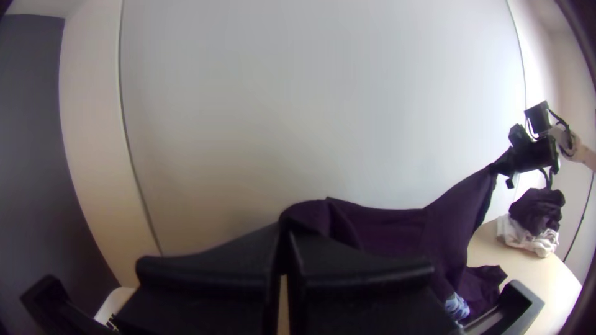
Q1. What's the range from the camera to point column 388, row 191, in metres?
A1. About 0.655 metres.

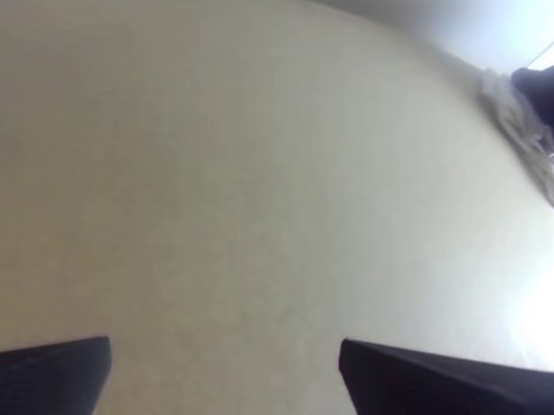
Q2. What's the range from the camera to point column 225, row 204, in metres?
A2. About 0.288 metres.

